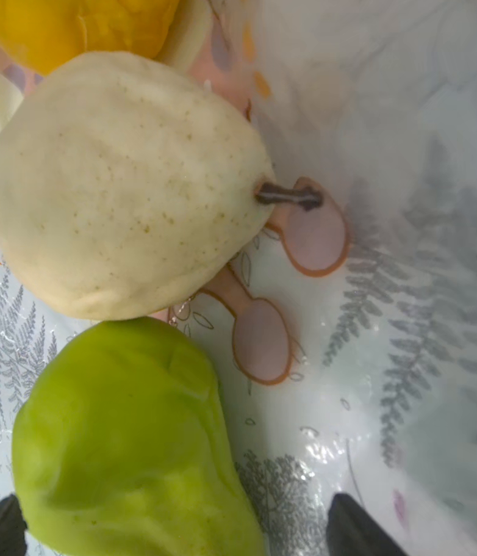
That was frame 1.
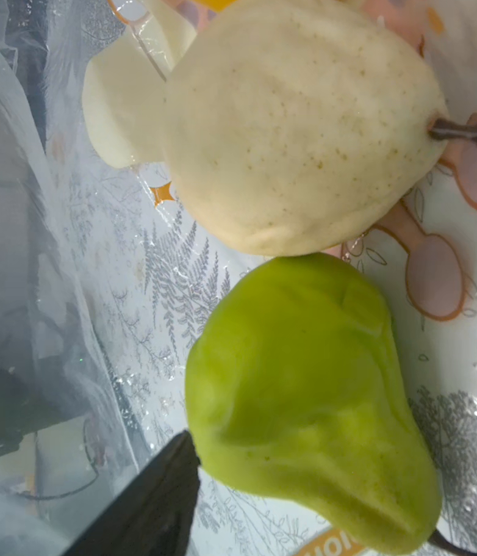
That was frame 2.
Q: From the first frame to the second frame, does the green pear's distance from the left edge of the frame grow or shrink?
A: grow
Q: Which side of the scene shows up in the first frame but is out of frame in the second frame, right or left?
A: right
